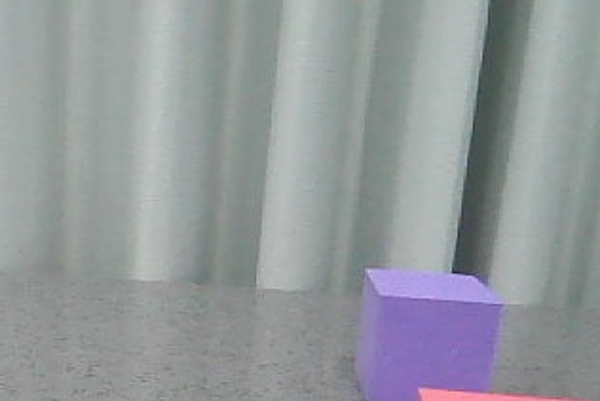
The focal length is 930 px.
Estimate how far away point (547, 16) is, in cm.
65.6
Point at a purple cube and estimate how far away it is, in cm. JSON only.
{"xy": [430, 325], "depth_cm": 47.1}
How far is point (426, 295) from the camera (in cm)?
46.9
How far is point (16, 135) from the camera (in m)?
0.710
